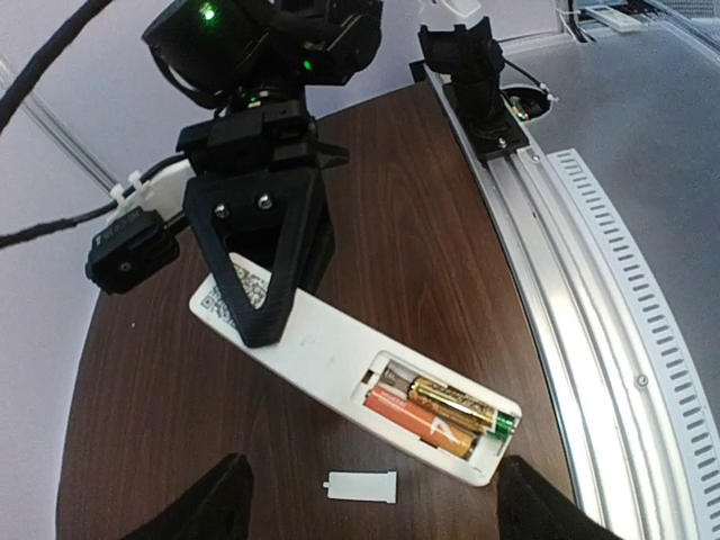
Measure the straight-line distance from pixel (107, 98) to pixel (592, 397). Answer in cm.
91.9 cm.
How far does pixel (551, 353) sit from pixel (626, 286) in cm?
9.8 cm.
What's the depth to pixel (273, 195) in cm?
16.2 cm.
